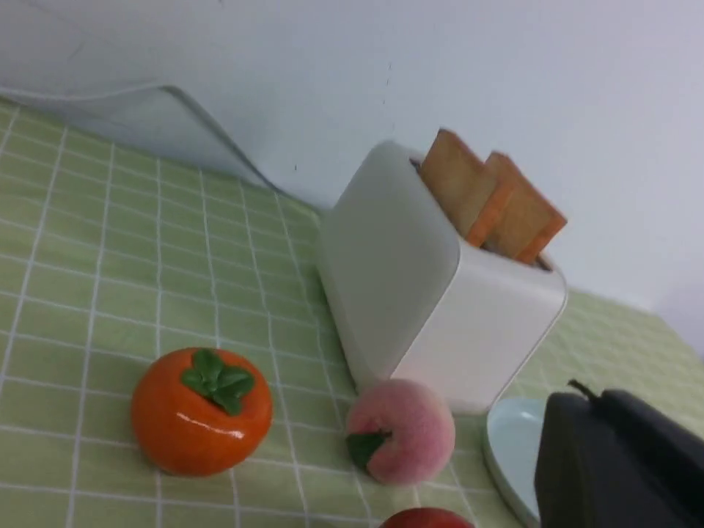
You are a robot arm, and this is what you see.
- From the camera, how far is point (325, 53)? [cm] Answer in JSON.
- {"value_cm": 77.9}
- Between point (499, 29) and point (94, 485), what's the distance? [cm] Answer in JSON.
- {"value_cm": 68.6}
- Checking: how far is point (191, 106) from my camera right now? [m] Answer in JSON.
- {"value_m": 0.770}
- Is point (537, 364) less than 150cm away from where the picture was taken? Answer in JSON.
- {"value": true}
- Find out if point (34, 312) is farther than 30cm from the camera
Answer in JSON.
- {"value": true}
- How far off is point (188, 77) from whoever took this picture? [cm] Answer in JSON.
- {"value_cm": 75.2}
